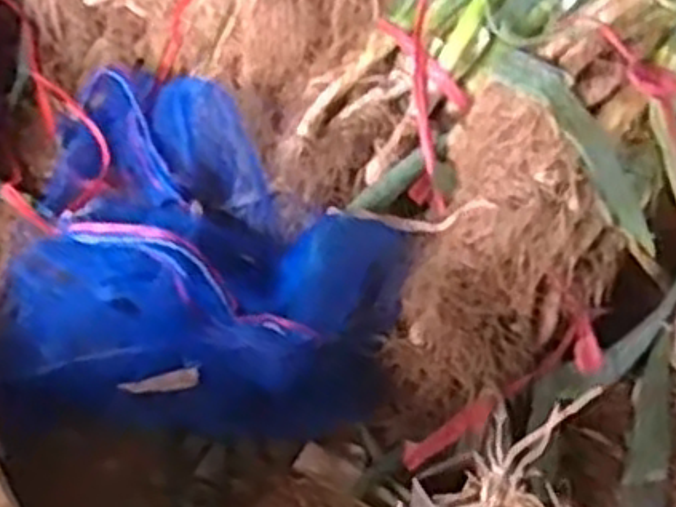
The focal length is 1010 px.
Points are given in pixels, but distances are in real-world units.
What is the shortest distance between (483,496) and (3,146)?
1.044 metres

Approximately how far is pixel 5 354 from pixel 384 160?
1.514 ft

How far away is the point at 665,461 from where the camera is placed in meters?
0.936

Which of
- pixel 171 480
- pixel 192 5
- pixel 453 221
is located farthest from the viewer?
pixel 192 5

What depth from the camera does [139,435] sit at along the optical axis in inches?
38.83

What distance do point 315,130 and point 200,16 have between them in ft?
0.900

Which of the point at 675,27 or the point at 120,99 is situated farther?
the point at 120,99

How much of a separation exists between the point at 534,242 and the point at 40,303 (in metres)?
0.555

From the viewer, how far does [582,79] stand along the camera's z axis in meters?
1.082

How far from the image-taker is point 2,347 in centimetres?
108.3

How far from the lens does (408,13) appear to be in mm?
1171

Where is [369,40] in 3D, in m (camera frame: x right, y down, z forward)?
(0.037, -0.246, 1.170)

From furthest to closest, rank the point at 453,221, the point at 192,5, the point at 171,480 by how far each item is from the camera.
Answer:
the point at 192,5 > the point at 453,221 > the point at 171,480

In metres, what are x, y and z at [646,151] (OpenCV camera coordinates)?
(0.345, -0.114, 1.133)

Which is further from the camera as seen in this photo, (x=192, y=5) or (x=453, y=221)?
(x=192, y=5)

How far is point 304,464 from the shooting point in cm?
94.9

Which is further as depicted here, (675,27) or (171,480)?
(675,27)

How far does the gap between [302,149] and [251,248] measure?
0.132 meters

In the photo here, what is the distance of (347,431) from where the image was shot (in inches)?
38.57

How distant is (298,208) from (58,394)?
33.5 centimetres

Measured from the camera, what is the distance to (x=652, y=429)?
0.957m

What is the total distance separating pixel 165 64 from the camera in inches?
53.62

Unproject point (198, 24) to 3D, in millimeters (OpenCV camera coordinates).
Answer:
(-179, -295, 1302)
